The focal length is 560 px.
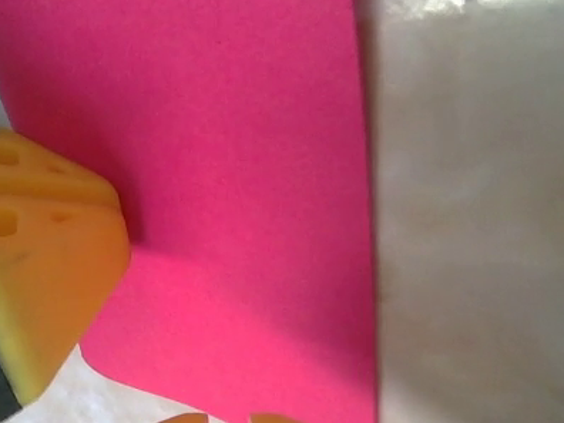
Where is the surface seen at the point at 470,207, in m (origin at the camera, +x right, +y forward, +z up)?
(0.026, 0.081, 0.001)

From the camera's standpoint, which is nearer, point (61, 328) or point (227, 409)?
point (61, 328)

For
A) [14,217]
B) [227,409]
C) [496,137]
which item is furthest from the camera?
[227,409]

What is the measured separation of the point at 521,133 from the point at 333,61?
0.028m

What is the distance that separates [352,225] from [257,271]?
24 millimetres

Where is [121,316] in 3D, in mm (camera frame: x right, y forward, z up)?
(-42, 143, -28)

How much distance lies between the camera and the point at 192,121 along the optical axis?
0.348ft

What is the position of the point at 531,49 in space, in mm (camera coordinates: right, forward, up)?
(30, 71, 20)

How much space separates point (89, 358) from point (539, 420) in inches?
4.79

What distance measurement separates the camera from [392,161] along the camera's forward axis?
0.282 feet

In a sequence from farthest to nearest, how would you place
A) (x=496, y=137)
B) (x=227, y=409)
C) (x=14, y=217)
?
(x=227, y=409) > (x=14, y=217) > (x=496, y=137)

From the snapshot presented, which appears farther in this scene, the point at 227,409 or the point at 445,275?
the point at 227,409

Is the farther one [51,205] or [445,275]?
[51,205]

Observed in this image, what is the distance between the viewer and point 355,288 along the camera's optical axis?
0.318ft

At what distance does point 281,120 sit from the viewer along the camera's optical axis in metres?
0.095

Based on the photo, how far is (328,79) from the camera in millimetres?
87

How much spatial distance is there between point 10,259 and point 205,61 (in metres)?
0.048

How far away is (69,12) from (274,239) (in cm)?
6.5

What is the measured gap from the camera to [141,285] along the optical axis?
13.3cm

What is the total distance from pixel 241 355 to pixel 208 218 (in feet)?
0.102

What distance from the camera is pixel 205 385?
130 millimetres

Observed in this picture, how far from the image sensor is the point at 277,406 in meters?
0.118

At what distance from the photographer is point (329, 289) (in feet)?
0.328
